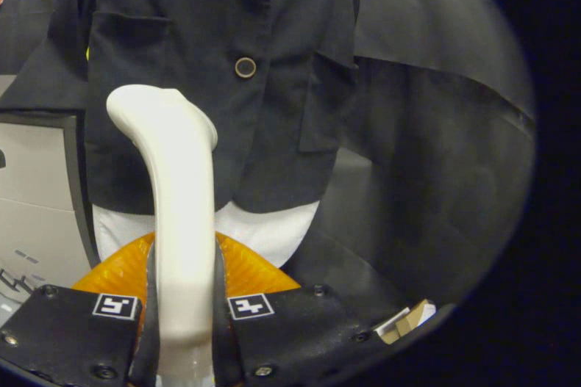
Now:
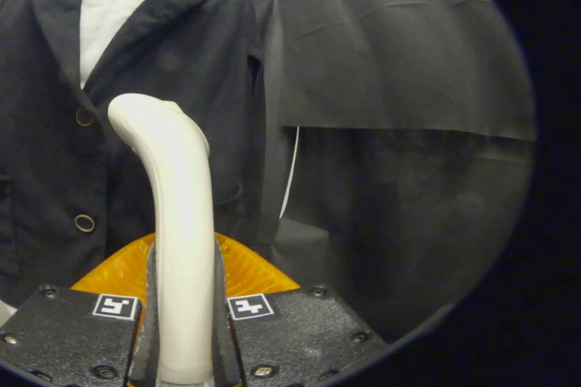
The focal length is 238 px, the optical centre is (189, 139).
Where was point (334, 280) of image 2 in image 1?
[372, 213]
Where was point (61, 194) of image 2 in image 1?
[231, 41]
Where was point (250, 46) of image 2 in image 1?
out of view
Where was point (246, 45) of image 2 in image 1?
out of view
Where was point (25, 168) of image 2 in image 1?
[193, 14]
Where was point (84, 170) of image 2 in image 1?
[255, 22]
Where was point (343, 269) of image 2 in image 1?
[382, 201]
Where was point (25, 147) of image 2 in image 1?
out of view
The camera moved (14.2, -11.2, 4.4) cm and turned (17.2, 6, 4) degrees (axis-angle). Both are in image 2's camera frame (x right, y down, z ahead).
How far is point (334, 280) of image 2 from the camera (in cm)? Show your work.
In image 1: (372, 213)
Lens distortion: too large to triangulate
Depth ≈ 57.1 cm
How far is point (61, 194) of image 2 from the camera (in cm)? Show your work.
In image 1: (231, 41)
Lens distortion: too large to triangulate
Depth ≈ 20.9 cm
